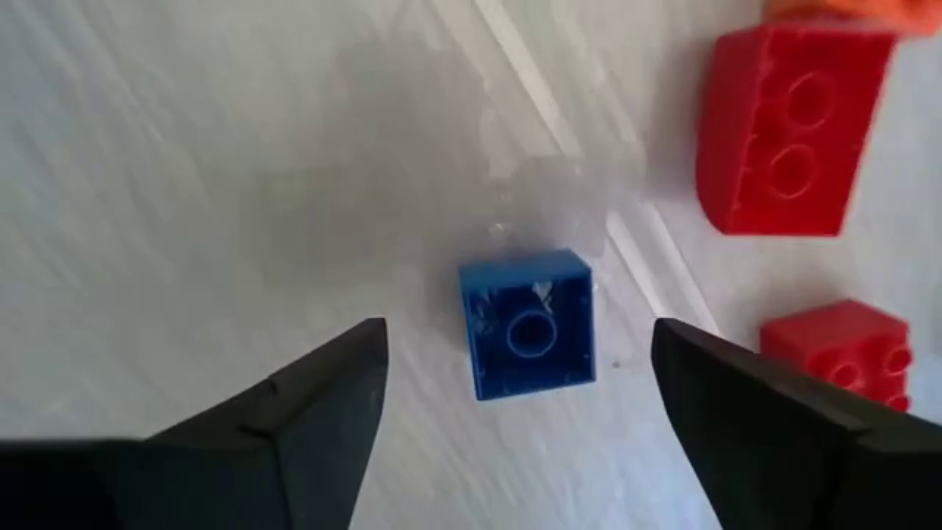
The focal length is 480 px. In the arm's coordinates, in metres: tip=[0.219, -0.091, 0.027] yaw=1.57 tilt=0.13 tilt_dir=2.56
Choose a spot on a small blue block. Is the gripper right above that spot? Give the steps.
Small blue block: at (526, 327)
Where the gripper would land: (508, 326)
Offset right in the image ≈ 0.005 m
Offset up in the image ≈ -0.001 m
Image right, in the arm's axes = (cos(yaw), sin(yaw)) = (cos(1.57), sin(1.57)) = (0.001, 1.000)
Image up, in the arm's axes = (-sin(yaw), cos(yaw)) = (-1.000, 0.001)
Move = offset right · image right + offset up · image up = 0.005 · (0.001, 1.000) + (-0.001) · (-1.000, 0.001) = (0.001, 0.005) m
Goal = tip + move = (0.219, -0.091) + (0.001, 0.005) = (0.220, -0.086) m
Length of the move = √(0.001² + 0.005²) = 0.005 m
Lined up (within 0.02 m)? 0.005 < 0.02, so yes
